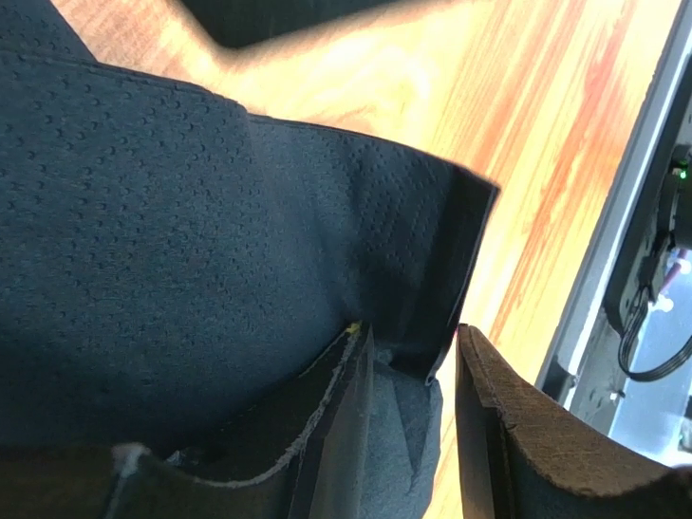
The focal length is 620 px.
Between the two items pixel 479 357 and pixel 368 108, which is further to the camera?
pixel 368 108

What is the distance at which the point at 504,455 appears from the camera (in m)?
0.075

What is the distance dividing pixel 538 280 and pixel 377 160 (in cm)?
15.0

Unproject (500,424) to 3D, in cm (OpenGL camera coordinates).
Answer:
(2.2, -2.3, -8.5)

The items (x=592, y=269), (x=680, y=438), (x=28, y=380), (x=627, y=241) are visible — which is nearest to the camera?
(x=28, y=380)

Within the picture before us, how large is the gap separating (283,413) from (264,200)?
0.126 feet

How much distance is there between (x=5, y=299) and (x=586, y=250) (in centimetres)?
27.1

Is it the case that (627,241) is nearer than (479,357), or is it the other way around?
(479,357)

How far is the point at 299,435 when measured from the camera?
0.083 meters

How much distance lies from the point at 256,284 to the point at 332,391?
0.026 meters

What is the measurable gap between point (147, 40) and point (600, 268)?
0.926 feet

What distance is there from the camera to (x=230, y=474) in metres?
0.067

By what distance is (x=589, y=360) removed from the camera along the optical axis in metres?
0.329

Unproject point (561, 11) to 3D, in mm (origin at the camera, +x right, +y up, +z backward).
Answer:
(79, 90, -217)

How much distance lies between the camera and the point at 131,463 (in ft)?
0.116

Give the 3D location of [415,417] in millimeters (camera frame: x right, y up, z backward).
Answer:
(20, -44, -170)

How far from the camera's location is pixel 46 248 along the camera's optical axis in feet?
0.285

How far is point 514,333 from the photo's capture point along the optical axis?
0.801ft

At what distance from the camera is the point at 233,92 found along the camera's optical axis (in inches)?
4.49

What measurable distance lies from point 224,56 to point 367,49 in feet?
0.135

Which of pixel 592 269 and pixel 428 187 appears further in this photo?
pixel 592 269

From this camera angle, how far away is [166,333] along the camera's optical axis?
0.343ft

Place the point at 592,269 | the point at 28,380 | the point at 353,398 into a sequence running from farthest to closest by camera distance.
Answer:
the point at 592,269
the point at 353,398
the point at 28,380
